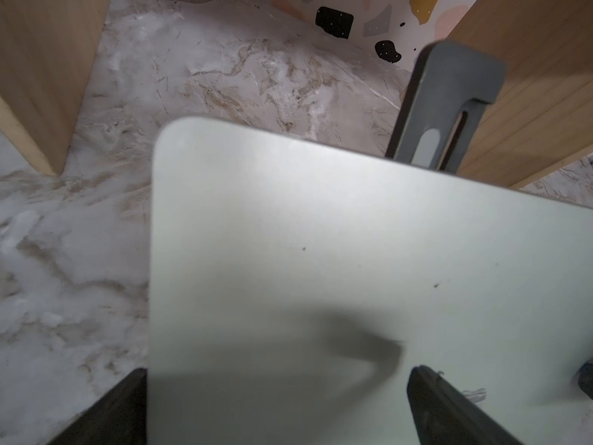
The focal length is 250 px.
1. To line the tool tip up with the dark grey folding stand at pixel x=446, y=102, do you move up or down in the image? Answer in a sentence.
In image space, the end effector points at the dark grey folding stand at pixel x=446, y=102 after moving up.
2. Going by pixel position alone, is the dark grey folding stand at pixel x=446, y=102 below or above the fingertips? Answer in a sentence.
The dark grey folding stand at pixel x=446, y=102 appears above the fingertips in the picture.
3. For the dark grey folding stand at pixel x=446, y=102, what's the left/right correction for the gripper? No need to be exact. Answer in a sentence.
The left-right offset of the dark grey folding stand at pixel x=446, y=102 with respect to the end effector is 2 in right.
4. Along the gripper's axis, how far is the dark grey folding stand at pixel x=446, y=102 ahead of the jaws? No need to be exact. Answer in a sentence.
The gripper's remaining advance to be level with the dark grey folding stand at pixel x=446, y=102 is 1 in.
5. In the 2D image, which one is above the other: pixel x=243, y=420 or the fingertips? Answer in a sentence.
In the 2D image, the fingertips are above pixel x=243, y=420.
